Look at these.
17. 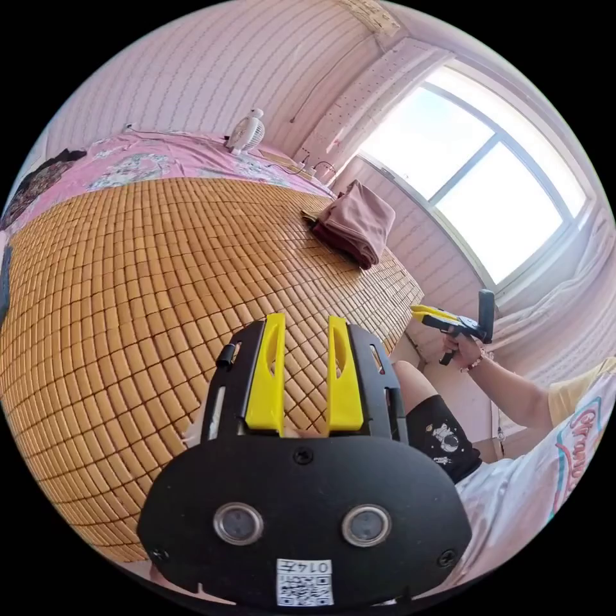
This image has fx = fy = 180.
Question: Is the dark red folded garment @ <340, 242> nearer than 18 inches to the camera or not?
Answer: no

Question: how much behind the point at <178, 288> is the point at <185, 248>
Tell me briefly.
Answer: By about 1.9 inches.

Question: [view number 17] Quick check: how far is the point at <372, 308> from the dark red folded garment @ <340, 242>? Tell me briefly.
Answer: Close to 9.6 inches.

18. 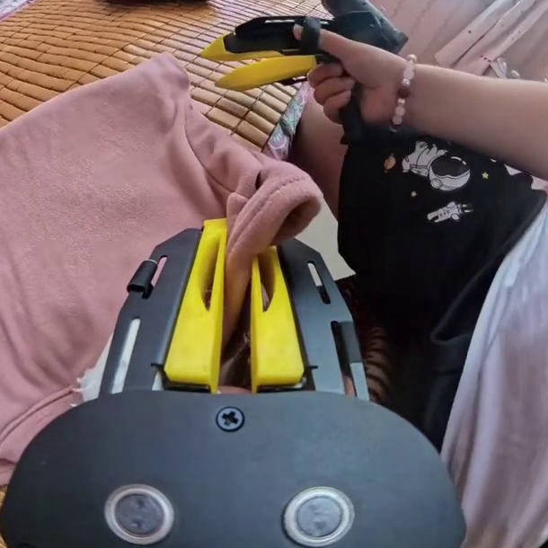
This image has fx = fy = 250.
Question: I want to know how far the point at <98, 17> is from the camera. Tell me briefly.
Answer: 9.2 inches or so.

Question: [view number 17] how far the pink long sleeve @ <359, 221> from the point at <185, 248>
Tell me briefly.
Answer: roughly 22.0 inches

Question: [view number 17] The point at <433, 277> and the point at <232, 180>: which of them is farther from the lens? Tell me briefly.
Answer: The point at <433, 277> is further away.

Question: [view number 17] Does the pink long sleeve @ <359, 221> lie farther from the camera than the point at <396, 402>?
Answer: yes

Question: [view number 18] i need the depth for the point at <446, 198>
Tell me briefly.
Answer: It's roughly 7.5 inches from the lens.

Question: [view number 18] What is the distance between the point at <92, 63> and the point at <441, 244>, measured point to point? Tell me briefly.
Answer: About 19.3 inches, straight-line.

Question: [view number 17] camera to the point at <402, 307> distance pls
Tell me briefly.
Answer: Approximately 26.5 inches.

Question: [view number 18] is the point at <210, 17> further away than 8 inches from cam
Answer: yes

